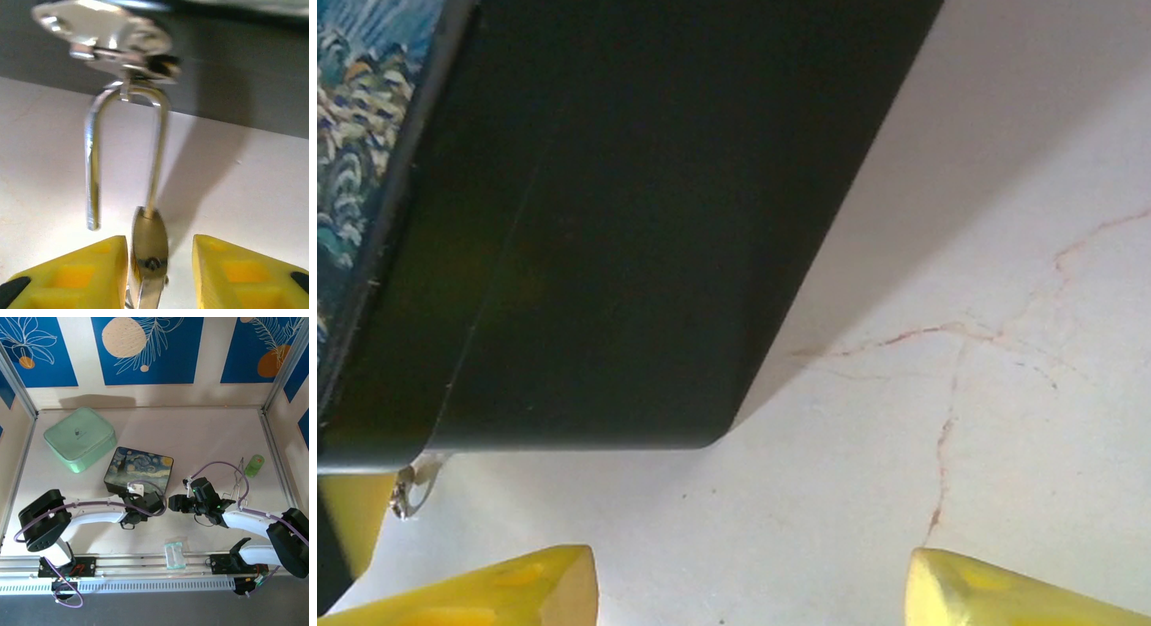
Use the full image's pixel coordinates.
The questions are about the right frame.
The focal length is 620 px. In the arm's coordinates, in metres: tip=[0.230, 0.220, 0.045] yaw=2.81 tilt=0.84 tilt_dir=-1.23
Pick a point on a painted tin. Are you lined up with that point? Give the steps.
Painted tin: pixel (591, 214)
Going straight down, the gripper lands at: (851, 549)
Offset right in the picture: about -0.009 m
Offset up in the picture: about 0.052 m
Picture right, in the arm's axes = (cos(yaw), sin(yaw)) = (cos(2.81), sin(2.81)) = (-0.946, 0.326)
Picture up, in the arm's axes = (-sin(yaw), cos(yaw)) = (-0.326, -0.946)
Move = offset right * picture right + offset up * picture up = -0.009 * (-0.946, 0.326) + 0.052 * (-0.326, -0.946) = (-0.008, -0.052) m
Goal = tip + move = (0.230, 0.220) + (-0.008, -0.052) = (0.222, 0.168) m
Length of the move = sqrt((-0.008)^2 + (-0.052)^2) = 0.053 m
Lined up (within 0.02 m)? 0.053 >= 0.02, so no
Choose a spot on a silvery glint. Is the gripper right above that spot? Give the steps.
Silvery glint: pixel (407, 492)
Going straight down, the gripper lands at: (851, 549)
Offset right in the picture: about -0.175 m
Offset up in the picture: about 0.004 m
Picture right, in the arm's axes = (cos(yaw), sin(yaw)) = (cos(2.81), sin(2.81)) = (-0.946, 0.326)
Picture up, in the arm's axes = (-sin(yaw), cos(yaw)) = (-0.326, -0.946)
Move = offset right * picture right + offset up * picture up = -0.175 * (-0.946, 0.326) + 0.004 * (-0.326, -0.946) = (0.164, -0.061) m
Goal = tip + move = (0.230, 0.220) + (0.164, -0.061) = (0.394, 0.159) m
Length of the move = sqrt(0.164^2 + (-0.061)^2) = 0.175 m
Lined up (within 0.02 m)? 0.175 >= 0.02, so no
